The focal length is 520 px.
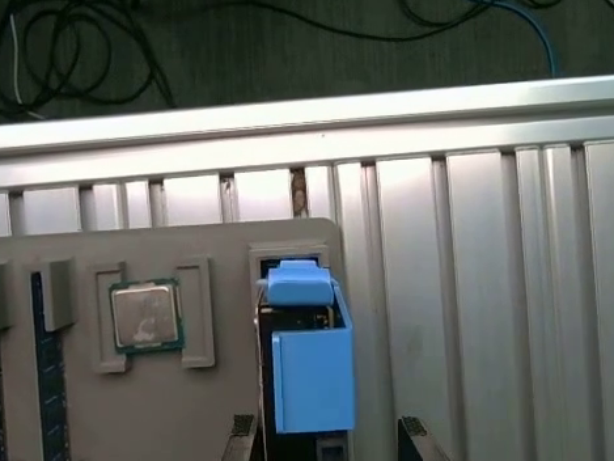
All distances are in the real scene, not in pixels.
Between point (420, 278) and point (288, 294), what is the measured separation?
0.592 feet

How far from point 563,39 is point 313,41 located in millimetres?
540

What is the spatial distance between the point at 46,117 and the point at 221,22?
43.3 centimetres

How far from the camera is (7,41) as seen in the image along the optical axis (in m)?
1.12

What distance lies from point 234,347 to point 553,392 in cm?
18.3

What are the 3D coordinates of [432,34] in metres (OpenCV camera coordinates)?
(0.270, -0.421, 1.121)

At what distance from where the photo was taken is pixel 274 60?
111.5 centimetres

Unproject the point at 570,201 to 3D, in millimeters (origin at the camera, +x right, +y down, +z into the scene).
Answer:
(150, -17, 296)

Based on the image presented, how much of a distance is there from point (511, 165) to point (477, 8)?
3.179ft

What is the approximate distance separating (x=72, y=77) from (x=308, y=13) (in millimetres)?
531

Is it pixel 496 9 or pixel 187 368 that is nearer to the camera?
pixel 187 368

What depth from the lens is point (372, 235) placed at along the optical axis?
0.29 m

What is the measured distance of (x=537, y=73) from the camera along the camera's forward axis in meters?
1.12

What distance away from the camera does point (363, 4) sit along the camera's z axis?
112.0cm

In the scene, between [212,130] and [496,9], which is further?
[496,9]

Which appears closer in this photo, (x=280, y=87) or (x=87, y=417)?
(x=87, y=417)

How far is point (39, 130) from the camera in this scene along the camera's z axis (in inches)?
11.31

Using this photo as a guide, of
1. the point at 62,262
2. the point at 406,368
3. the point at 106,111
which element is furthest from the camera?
the point at 106,111

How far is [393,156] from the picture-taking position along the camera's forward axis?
294 millimetres

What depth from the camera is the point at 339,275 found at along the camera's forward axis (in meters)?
0.29

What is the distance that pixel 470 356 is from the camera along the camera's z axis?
0.965 ft

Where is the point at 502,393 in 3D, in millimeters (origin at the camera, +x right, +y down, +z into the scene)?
(111, 93, 294)

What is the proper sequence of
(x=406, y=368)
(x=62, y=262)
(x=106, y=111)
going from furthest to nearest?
(x=106, y=111) > (x=406, y=368) > (x=62, y=262)
